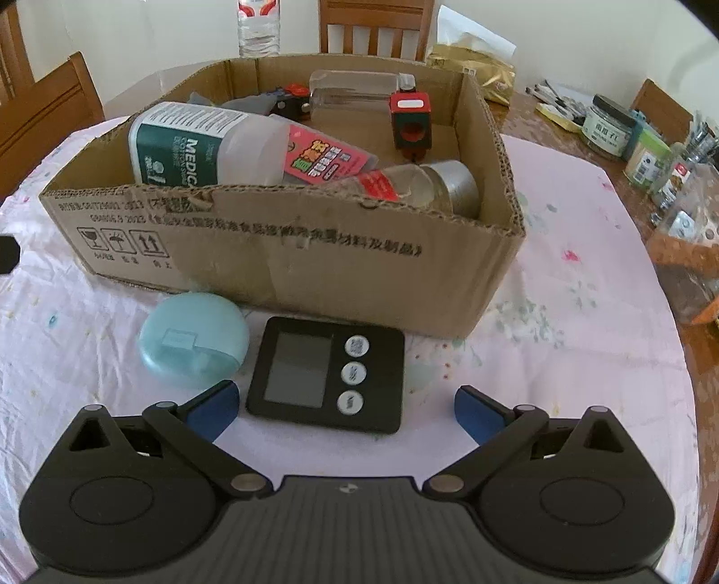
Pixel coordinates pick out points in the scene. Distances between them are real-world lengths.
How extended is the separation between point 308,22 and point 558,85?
0.954 m

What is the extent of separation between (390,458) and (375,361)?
4.5 cm

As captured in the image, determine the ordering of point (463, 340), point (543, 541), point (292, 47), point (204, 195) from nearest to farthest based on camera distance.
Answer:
point (543, 541), point (204, 195), point (463, 340), point (292, 47)

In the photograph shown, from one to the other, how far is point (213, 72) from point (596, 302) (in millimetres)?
388

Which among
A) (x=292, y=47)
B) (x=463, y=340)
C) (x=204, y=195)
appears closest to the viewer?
(x=204, y=195)

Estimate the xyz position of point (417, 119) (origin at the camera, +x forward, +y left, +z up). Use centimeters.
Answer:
(19.9, -4.6, 12.9)

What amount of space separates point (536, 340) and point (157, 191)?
204 mm

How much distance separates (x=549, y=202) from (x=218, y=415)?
29.1 centimetres

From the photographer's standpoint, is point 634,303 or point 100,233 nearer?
point 100,233

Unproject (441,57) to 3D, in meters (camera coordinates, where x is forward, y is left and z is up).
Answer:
(0.359, -0.128, 0.352)

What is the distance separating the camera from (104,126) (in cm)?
32.7

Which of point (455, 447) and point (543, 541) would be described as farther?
point (455, 447)

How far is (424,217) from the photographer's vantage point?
10.4 centimetres

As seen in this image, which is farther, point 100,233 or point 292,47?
point 292,47

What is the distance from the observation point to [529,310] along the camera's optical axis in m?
0.180

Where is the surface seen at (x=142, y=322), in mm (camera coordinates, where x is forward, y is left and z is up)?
(167, 120, -8)

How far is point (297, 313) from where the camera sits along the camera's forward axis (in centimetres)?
16.9

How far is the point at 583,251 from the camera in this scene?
0.698 feet

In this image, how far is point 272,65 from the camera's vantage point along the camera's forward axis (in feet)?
0.869

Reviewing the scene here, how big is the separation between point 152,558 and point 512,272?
0.714ft

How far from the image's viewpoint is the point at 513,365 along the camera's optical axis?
16.1 cm

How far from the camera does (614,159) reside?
32.6 cm

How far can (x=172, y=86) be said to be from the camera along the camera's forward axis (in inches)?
16.39
